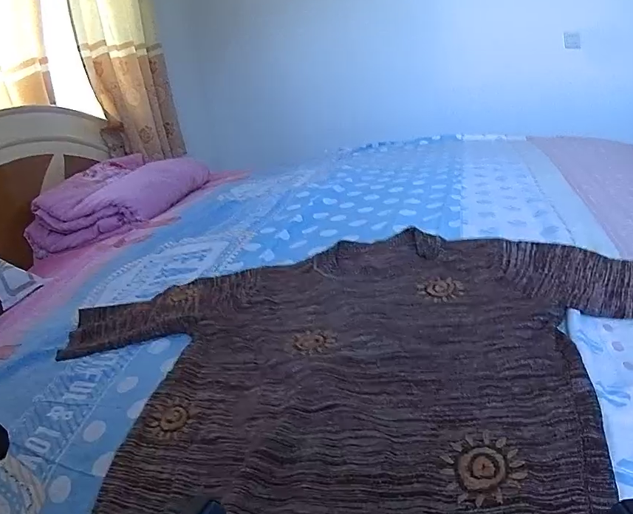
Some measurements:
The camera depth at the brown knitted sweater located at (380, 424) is 0.31 m.
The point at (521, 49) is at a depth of 2.04 m.
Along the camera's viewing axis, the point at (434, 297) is 0.46 m out.
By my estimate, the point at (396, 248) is 0.60 m from the camera.
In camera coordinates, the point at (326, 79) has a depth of 2.38 m.
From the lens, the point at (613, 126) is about 2.01 m away.
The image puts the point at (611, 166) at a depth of 0.93 m.
